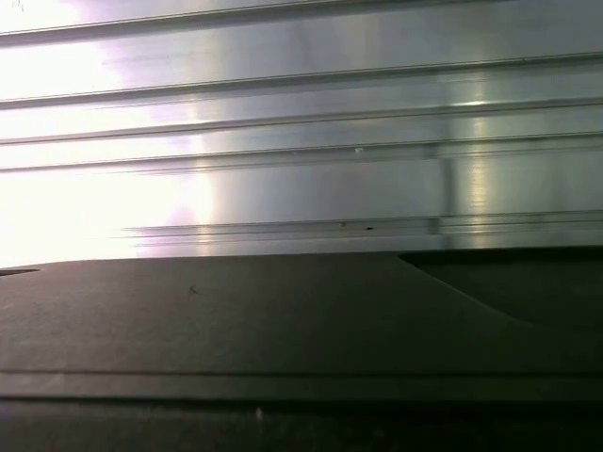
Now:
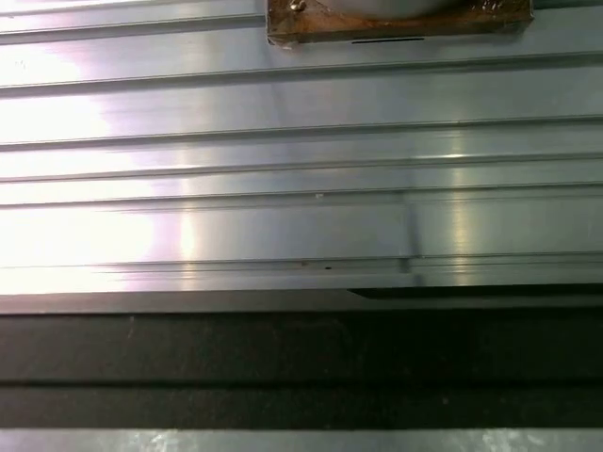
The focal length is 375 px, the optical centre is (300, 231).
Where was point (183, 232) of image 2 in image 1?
[198, 194]
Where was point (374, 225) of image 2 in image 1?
[404, 182]
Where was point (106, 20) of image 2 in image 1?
out of view
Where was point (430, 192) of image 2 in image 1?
[465, 144]
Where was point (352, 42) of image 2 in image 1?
out of view
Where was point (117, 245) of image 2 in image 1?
[128, 211]
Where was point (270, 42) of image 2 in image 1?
out of view
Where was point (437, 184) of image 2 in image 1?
[473, 135]
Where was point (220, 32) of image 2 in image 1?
out of view
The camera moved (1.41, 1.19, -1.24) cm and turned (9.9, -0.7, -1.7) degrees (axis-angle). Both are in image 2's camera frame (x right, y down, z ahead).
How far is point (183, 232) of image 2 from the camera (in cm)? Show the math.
In image 1: (198, 194)
Lens distortion: small
Corrected for the turn = (198, 194) rotated by (-9.9, 0.7, 1.7) degrees = (203, 256)
Disparity in y = 256 − 232 = 24 px
Pixels from centre = 256 − 231 = 25 px
Depth = (focal length × move down − pixels from centre × move ahead) / disparity = (375 × 1.19 − 25 × (-1.24)) / 24 = (446.25 − (-31)) / 24 = 477.25 / 24 = 19.9 cm
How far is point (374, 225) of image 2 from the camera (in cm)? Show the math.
In image 1: (404, 182)
Lens distortion: small
Corrected for the turn = (404, 182) rotated by (-9.9, 0.7, 1.7) degrees = (409, 250)
Disparity in x = 409 − 374 = 35 px
Pixels from centre = 409 − 300 = 109 px
Depth = (focal length × move right − pixels from centre × move ahead) / disparity = (375 × 1.41 − 109 × (-1.24)) / 35 = (528.75 − (-135.16)) / 35 = 663.91 / 35 = 19.0 cm
